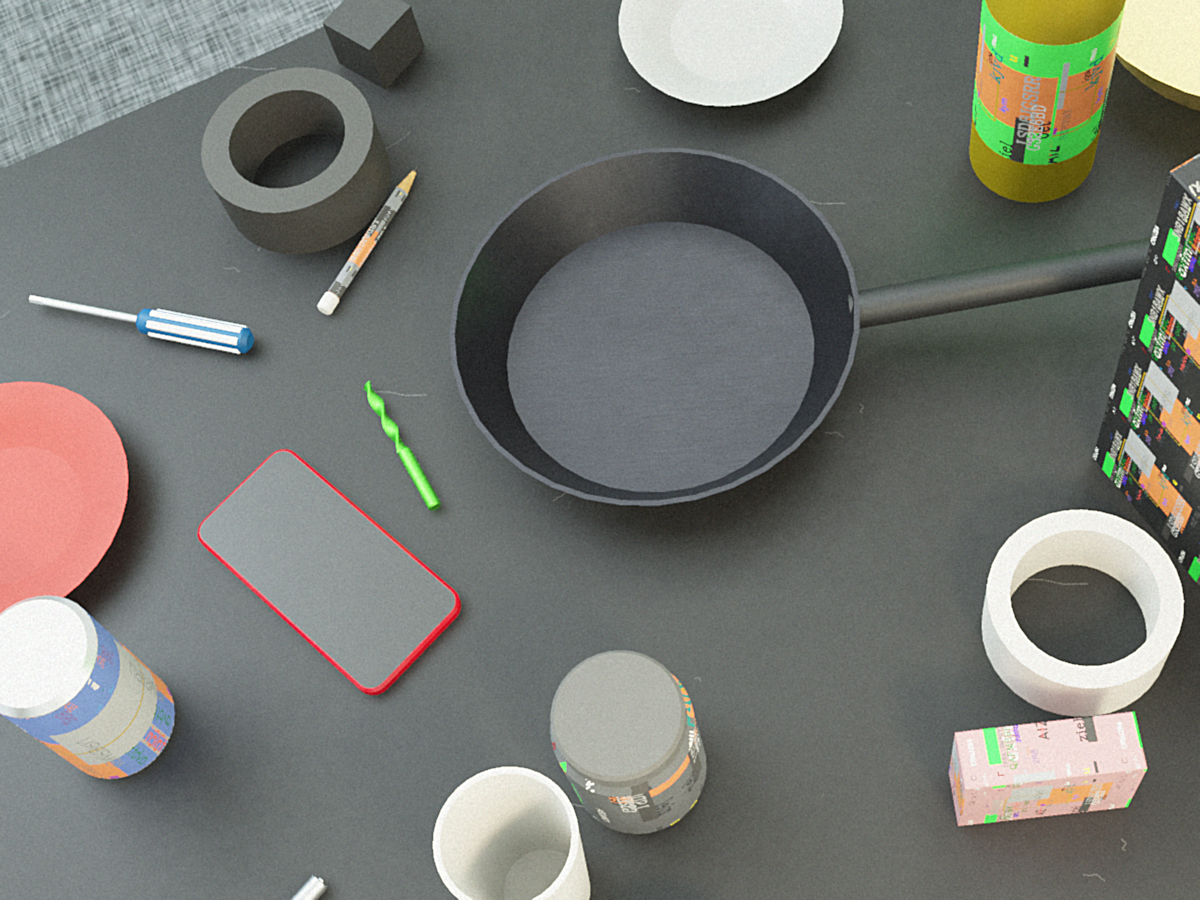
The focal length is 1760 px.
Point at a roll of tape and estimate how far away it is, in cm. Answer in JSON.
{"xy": [1104, 554], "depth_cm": 95.1}
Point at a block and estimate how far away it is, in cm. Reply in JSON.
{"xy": [374, 38], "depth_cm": 115.0}
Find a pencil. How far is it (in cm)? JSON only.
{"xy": [366, 245], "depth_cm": 112.0}
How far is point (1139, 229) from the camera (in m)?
1.06
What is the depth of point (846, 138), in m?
1.12
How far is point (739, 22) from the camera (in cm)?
116.4
